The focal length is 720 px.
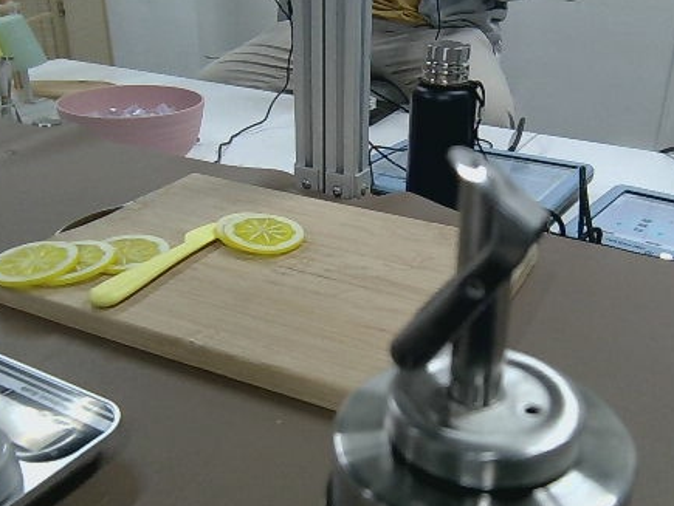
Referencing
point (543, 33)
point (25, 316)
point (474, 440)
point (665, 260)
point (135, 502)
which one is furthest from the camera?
point (543, 33)

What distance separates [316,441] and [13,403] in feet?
0.49

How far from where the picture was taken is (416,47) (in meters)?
1.58

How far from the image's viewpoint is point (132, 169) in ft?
2.44

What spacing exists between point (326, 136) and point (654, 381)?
35.9cm

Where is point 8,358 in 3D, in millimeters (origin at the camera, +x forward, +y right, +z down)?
(437, -192, 62)

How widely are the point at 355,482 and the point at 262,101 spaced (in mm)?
1409

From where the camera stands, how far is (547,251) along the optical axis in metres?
0.57

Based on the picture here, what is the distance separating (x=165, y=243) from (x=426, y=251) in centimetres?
19.1

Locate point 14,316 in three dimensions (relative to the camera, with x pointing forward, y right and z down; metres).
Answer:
(0.480, -0.207, 0.041)

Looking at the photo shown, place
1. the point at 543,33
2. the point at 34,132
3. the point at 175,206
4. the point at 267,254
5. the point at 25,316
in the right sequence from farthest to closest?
the point at 543,33 → the point at 34,132 → the point at 175,206 → the point at 267,254 → the point at 25,316

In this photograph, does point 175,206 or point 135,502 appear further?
point 175,206

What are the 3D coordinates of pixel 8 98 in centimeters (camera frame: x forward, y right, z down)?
(119.6, -51.8, -24.4)

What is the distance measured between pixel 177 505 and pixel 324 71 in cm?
40.7

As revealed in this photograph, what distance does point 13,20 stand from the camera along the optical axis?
126.1 cm

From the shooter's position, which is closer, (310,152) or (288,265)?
(288,265)

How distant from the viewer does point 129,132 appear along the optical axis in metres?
0.96

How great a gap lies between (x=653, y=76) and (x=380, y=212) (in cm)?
197.8

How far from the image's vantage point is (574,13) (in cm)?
228.6

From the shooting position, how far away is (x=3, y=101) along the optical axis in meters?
1.18

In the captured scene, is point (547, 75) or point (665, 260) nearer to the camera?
point (665, 260)

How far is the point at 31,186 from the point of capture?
69.5 centimetres

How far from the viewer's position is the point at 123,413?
0.39 metres
